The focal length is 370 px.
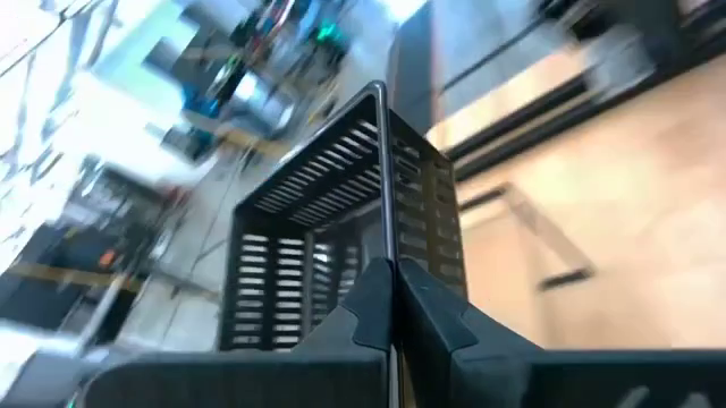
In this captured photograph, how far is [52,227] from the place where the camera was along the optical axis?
212.5 centimetres

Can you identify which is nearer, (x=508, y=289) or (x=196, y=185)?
(x=508, y=289)

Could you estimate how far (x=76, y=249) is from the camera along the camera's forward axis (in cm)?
218.3

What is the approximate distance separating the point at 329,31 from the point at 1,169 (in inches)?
148.16

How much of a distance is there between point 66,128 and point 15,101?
43.5 cm

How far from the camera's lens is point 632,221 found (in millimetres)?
388

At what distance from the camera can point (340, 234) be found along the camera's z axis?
0.830 ft

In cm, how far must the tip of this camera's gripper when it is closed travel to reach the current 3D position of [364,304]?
3.9

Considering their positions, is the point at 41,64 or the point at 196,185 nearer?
the point at 41,64

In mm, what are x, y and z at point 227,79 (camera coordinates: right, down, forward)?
(-1688, -1558, 4450)

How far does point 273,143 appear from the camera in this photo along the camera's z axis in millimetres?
4840

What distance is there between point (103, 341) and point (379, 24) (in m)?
4.004

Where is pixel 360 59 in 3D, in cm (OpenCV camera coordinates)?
(-6.7, -169.7, 418.9)

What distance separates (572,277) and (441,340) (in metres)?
0.409

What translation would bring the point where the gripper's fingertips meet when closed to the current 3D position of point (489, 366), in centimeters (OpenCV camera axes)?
(0.6, 0.1, -6.2)

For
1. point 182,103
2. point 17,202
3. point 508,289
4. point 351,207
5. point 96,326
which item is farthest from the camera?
point 182,103

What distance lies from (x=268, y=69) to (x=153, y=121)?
1495 mm

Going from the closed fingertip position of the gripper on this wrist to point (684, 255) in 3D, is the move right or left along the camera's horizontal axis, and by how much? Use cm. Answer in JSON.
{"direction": "right", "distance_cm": 28.9}

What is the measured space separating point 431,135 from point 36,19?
169.09 inches

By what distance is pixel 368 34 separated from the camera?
14.521 ft

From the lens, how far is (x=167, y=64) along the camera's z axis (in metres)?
4.163

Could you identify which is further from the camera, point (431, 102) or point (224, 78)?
point (224, 78)

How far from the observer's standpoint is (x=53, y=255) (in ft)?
6.935

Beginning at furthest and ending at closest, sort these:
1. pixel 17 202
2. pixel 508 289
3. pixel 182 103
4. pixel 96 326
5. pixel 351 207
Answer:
pixel 182 103, pixel 17 202, pixel 96 326, pixel 508 289, pixel 351 207

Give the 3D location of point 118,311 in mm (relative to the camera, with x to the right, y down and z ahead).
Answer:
(-1552, 650, 2278)

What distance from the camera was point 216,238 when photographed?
4356 mm

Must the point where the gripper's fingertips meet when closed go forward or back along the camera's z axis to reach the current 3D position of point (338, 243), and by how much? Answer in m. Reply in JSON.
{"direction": "forward", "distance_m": 0.143}
